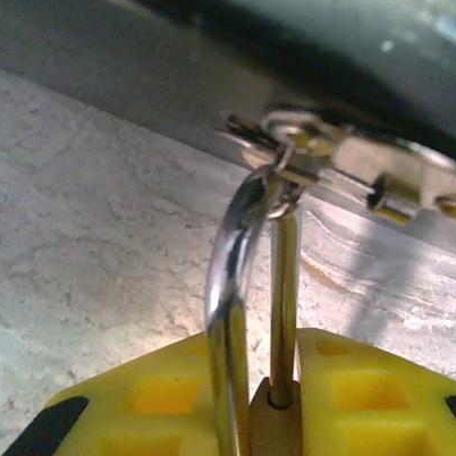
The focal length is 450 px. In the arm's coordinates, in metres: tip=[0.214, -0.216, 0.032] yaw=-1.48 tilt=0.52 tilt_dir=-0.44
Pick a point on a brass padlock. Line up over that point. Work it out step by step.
Brass padlock: pixel (276, 428)
Spot straight below the gripper: (262, 351)
Error right in the image ≈ -0.002 m
Error up in the image ≈ -0.008 m
Image right, in the arm's axes = (cos(yaw), sin(yaw)) = (cos(-1.48), sin(-1.48)) = (0.091, -0.996)
Image up, in the arm's axes = (-sin(yaw), cos(yaw)) = (0.996, 0.091)
Move = error right × image right + error up × image up = -0.002 × (0.091, -0.996) + (-0.008) × (0.996, 0.091) = (-0.008, 0.001) m
Goal = tip + move = (0.214, -0.216) + (-0.008, 0.001) = (0.206, -0.215) m
Distance to move = √((-0.008)² + 0.001²) = 0.008 m
Lined up before the move (within 0.02 m)? 0.008 < 0.02, so yes
